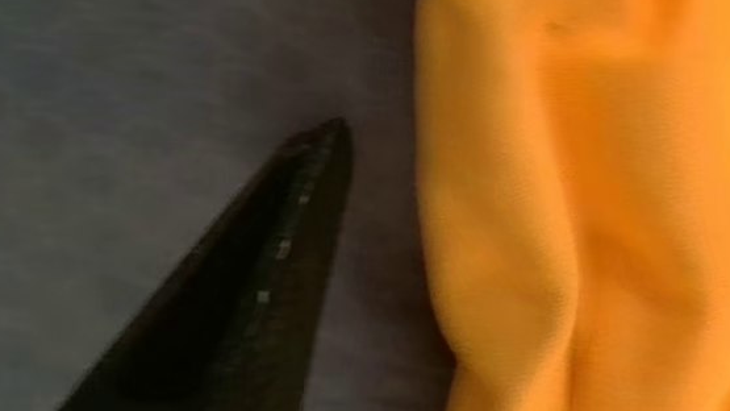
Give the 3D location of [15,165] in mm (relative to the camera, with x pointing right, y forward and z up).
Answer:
(-45, 123, 5)

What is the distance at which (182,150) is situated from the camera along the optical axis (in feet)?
0.41

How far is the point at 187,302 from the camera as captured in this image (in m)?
0.09

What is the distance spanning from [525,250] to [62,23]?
0.219 ft

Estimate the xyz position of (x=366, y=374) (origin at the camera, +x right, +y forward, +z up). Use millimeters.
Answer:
(1, 142, -27)

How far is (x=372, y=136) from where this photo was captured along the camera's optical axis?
0.425ft

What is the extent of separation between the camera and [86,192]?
12.6 centimetres

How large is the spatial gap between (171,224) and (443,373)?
51mm

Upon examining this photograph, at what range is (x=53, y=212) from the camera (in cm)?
12.6

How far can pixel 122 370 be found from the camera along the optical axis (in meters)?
0.09

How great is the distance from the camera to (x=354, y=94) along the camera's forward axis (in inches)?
5.01

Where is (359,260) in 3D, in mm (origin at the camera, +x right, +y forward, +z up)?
(0, 136, -8)

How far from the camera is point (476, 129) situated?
4.27 inches

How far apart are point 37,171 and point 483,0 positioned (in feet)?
0.21

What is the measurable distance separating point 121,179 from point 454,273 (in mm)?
48

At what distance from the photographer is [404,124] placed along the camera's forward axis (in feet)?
0.43

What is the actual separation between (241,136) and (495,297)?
0.04 metres

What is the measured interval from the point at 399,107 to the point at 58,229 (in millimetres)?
49
